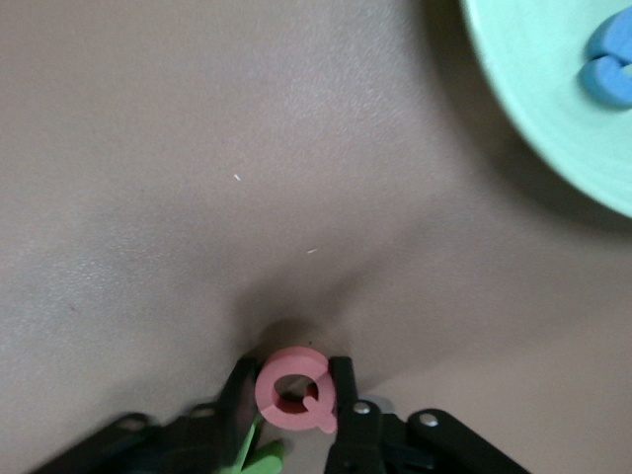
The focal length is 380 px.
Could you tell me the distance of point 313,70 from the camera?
5.36 inches

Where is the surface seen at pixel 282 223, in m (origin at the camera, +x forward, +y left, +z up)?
(0.146, 0.013, 0.006)

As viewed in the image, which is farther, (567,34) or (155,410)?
(155,410)

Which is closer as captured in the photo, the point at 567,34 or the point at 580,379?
the point at 567,34

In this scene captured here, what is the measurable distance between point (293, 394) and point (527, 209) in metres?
0.119

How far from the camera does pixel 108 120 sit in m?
0.137

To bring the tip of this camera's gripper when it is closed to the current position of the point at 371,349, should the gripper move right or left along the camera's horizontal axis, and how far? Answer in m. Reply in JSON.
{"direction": "right", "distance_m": 0.033}

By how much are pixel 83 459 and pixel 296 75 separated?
0.431 feet

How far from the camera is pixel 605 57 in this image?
12.9cm

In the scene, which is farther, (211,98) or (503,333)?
(503,333)

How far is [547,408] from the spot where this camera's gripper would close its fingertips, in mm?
111

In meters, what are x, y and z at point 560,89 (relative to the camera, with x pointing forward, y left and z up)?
(0.135, -0.087, 0.053)

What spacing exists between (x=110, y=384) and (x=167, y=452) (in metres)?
0.079

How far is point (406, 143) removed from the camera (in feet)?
0.464

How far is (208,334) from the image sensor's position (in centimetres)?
15.2

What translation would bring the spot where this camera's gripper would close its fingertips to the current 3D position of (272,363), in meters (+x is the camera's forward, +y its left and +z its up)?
(-0.017, 0.007, 0.011)

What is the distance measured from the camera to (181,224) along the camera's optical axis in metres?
0.144

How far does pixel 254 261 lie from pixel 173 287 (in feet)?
0.110

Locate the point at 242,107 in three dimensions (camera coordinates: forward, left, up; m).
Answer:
(0.138, 0.027, 0.047)

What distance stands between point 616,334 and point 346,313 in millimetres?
115

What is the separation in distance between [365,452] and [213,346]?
8.3 centimetres

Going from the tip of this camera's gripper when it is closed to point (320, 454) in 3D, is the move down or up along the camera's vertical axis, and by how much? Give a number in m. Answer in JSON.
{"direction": "down", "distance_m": 0.034}

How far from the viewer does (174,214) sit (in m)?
0.143

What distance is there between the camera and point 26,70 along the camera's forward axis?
0.133 meters

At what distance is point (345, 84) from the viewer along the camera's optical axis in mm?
137
